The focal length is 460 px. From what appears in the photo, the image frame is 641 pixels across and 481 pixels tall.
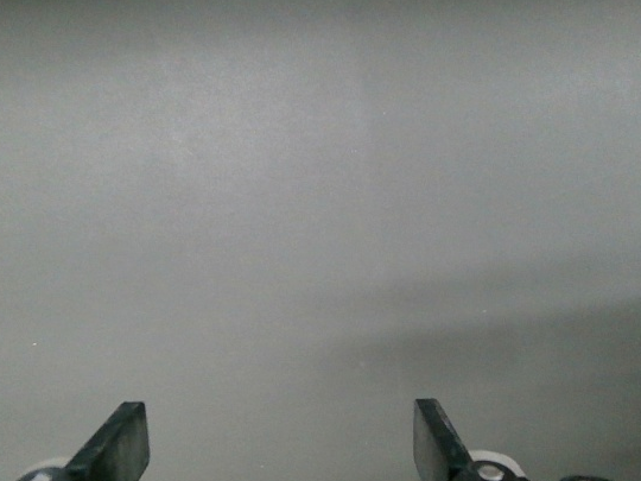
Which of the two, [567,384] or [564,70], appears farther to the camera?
[567,384]

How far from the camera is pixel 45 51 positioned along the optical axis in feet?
1.67

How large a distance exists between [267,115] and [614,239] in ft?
1.38

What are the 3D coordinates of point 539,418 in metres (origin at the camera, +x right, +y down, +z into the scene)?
(0.267, 0.217, 0.554)

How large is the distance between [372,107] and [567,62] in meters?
0.22

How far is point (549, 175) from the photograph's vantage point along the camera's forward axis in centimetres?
52.3

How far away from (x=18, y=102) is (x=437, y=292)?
1.721 feet

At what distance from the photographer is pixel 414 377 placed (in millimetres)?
548

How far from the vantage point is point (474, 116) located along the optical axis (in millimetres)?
516

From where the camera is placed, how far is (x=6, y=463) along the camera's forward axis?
56.1 centimetres

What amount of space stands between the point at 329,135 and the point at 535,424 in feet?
1.40

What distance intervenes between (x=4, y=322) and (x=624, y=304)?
0.74 metres

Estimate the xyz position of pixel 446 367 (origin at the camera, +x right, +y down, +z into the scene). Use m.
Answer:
(0.151, 0.152, 0.547)

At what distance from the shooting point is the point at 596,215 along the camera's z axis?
0.53 metres

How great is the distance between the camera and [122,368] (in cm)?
54.7

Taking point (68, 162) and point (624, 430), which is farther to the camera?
point (624, 430)

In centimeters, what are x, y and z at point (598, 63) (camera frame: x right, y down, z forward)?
(30.3, -19.2, 51.0)

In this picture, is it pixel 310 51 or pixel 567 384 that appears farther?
pixel 567 384

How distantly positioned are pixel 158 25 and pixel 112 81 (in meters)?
0.08

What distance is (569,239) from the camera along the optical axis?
1.743ft

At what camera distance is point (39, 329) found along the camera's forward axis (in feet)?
1.78
